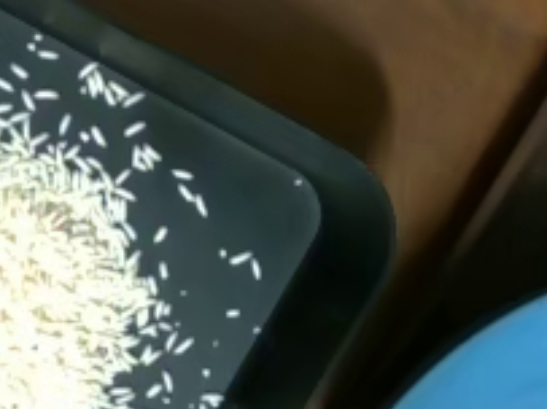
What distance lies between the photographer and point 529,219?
0.911 ft

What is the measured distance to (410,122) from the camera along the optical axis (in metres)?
0.27

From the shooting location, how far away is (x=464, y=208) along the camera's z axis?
0.28 metres

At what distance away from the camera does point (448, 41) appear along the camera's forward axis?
0.27m

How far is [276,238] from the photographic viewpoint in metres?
0.27

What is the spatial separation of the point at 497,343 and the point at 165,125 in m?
0.11

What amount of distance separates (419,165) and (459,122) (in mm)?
17

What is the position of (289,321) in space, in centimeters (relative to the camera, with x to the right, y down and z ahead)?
(0.3, 3.5, 26.7)

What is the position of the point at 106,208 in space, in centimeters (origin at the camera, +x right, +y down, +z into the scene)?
(-5.0, 0.1, 25.6)

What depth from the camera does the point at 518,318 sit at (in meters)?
0.24

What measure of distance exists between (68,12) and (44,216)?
0.196ft

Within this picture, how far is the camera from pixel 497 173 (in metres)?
0.28

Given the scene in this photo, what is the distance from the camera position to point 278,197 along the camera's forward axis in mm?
266

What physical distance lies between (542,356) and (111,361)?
12.6 cm

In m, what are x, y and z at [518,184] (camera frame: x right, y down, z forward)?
(0.070, -0.006, 0.276)

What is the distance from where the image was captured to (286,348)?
0.26 metres
